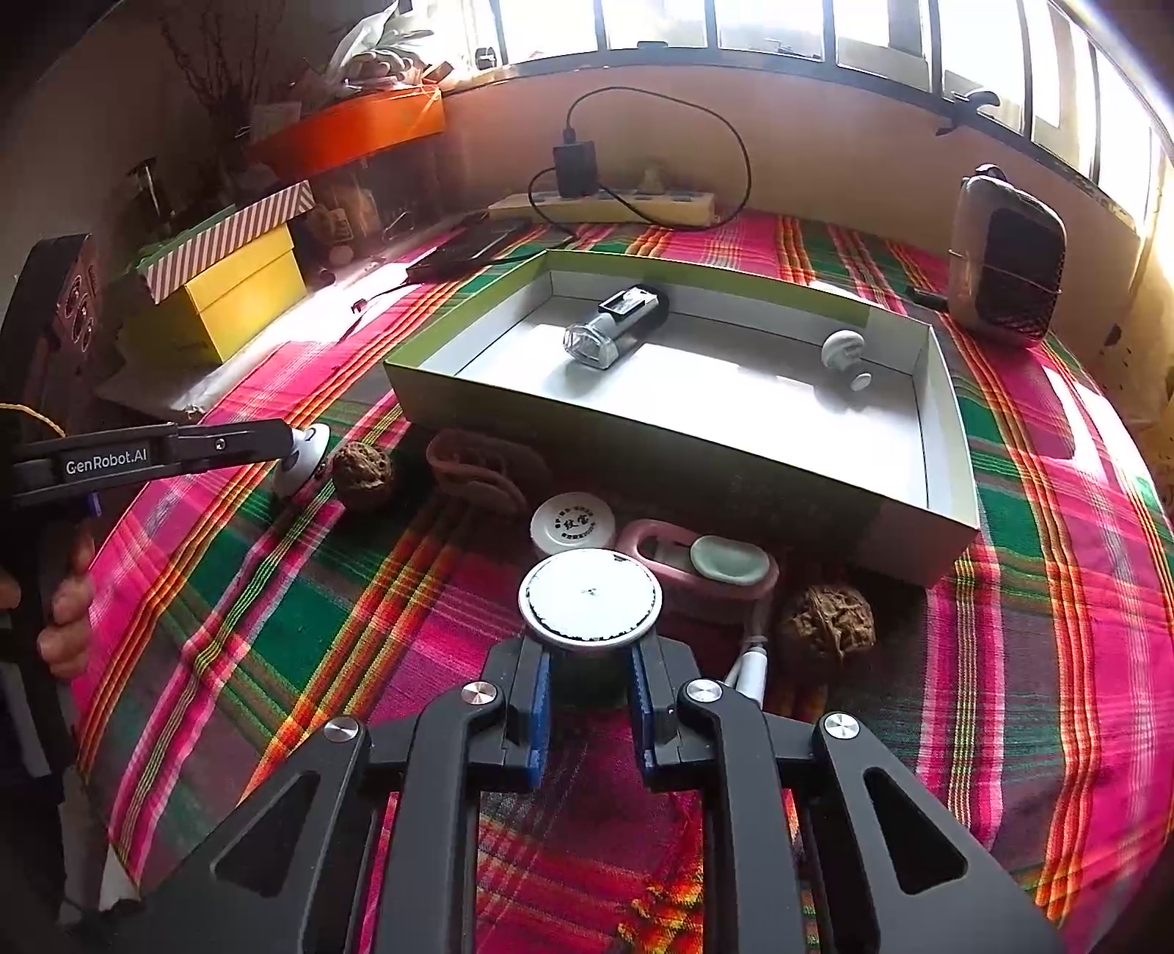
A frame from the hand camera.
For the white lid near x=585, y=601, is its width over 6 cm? No
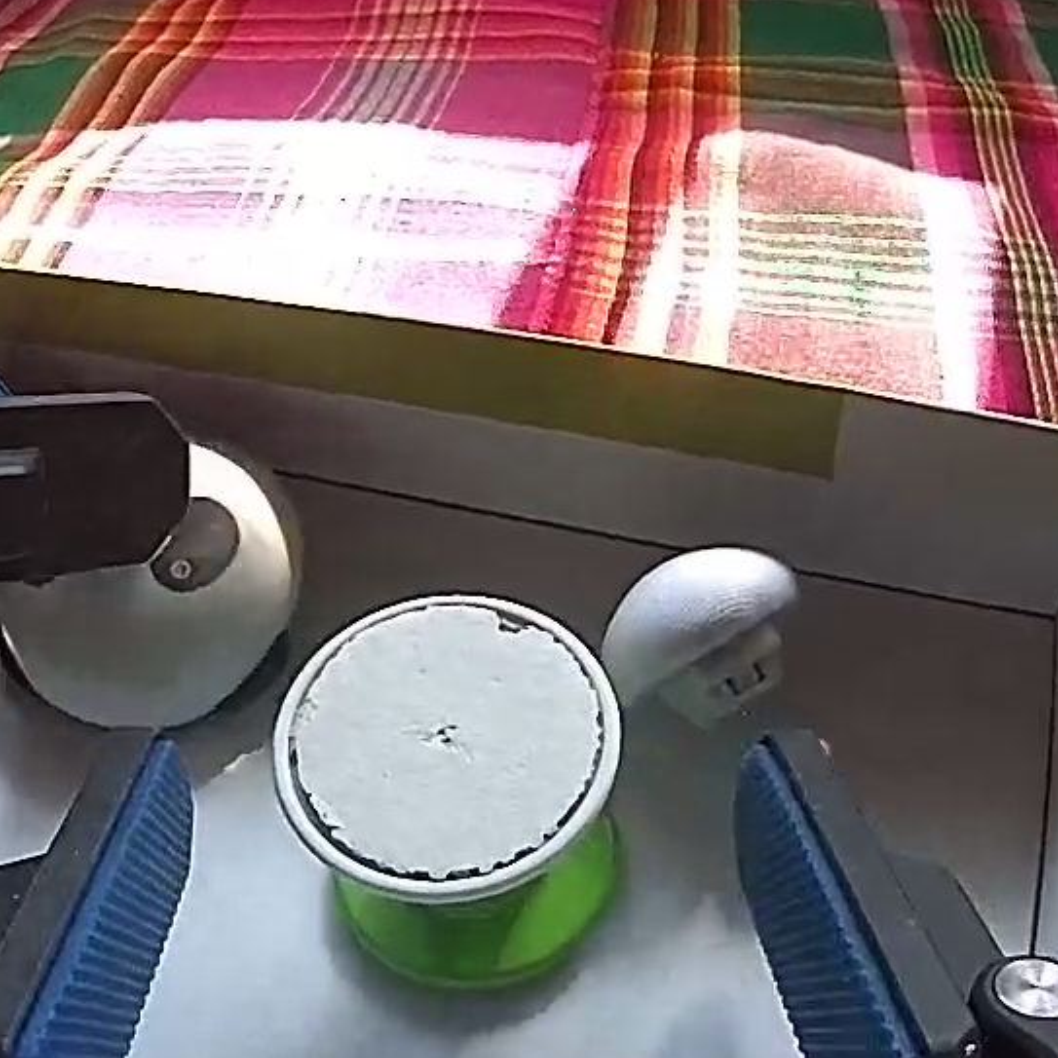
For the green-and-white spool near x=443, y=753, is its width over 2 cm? Yes
